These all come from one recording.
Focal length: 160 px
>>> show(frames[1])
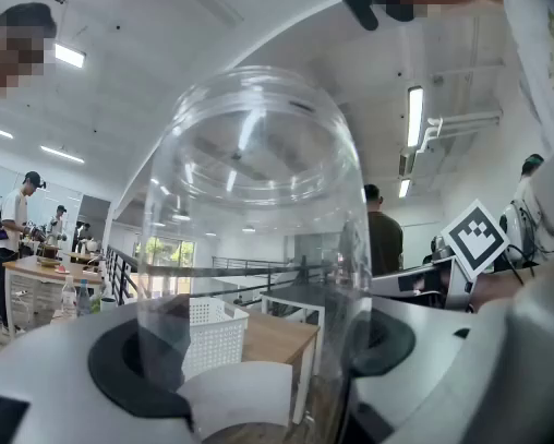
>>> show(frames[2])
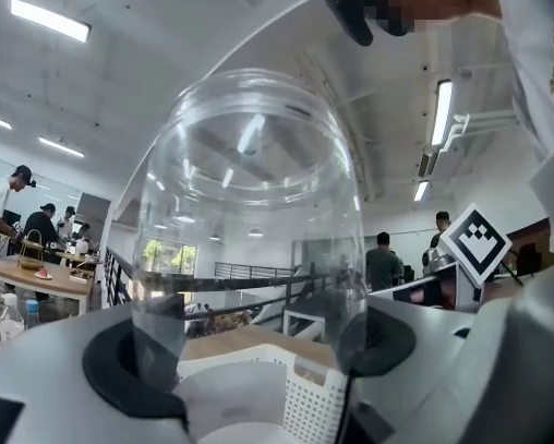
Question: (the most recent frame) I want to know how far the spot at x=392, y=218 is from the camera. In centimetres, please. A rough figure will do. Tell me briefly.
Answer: Roughly 474 cm from the viewpoint.

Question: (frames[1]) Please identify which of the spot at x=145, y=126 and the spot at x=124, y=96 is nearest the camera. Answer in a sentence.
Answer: The spot at x=124, y=96 is closer to the camera.

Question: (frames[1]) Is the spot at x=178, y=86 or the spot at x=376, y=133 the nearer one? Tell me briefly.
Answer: Should be the spot at x=178, y=86.

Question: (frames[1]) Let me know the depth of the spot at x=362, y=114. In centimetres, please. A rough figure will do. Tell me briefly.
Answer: Depth: 226 cm.

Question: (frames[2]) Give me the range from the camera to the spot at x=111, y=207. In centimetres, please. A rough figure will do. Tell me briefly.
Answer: 335 cm, roughly.

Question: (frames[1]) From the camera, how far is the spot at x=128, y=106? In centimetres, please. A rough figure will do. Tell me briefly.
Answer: Close to 194 cm.

